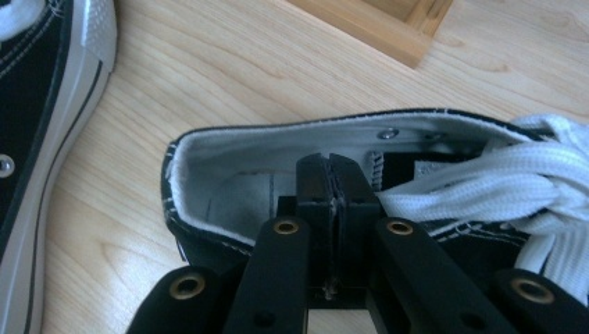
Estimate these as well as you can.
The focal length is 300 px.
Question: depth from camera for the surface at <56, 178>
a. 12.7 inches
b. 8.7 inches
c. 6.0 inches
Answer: c.

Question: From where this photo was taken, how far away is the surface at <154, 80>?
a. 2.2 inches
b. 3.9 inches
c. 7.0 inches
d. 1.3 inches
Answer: c.

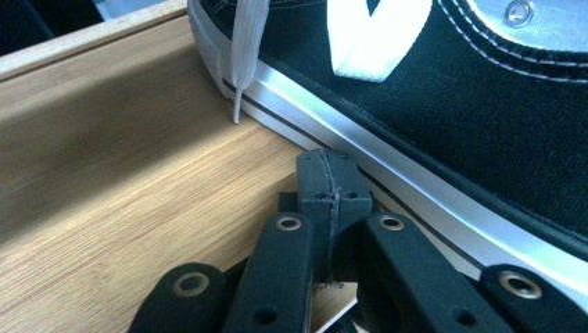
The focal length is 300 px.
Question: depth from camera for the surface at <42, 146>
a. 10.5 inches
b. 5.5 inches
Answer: b.

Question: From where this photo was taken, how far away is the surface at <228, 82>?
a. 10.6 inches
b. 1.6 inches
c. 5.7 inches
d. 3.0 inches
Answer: c.

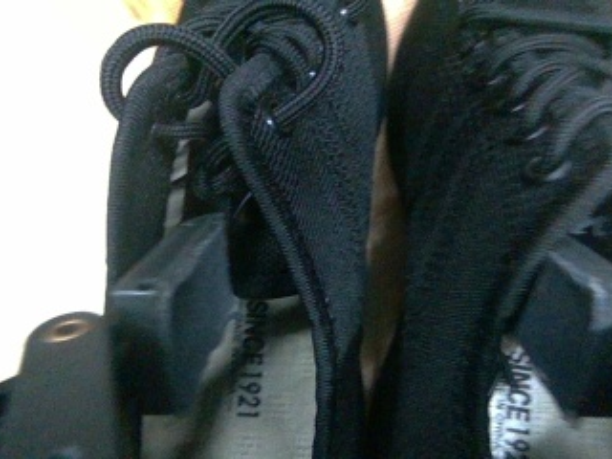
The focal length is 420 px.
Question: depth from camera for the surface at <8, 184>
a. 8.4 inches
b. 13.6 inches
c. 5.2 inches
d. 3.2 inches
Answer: a.

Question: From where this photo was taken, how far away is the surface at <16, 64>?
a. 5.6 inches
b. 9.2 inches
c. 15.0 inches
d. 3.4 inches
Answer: b.

